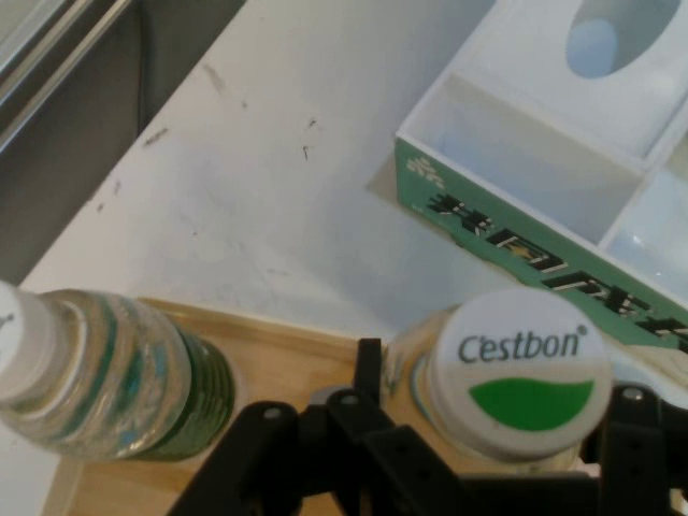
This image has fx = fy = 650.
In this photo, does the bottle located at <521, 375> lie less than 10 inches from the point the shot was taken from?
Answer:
Yep.
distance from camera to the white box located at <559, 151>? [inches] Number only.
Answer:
12.1
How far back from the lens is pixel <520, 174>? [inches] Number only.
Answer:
13.7
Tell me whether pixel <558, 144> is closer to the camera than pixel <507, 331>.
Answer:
Nope.
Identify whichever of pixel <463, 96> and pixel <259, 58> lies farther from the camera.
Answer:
pixel <259, 58>
